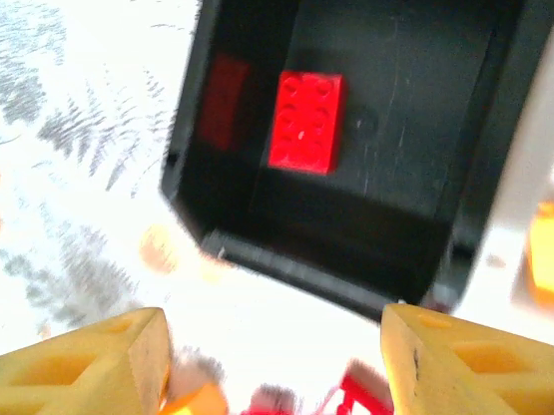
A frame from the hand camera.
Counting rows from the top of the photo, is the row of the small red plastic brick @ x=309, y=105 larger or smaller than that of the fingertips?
The row number is smaller for the small red plastic brick @ x=309, y=105.
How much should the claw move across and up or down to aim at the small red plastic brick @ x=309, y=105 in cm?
Translate 2.0 cm to the right and 2.1 cm up.
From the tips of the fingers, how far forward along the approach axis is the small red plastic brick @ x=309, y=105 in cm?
The small red plastic brick @ x=309, y=105 is 12.2 cm ahead.
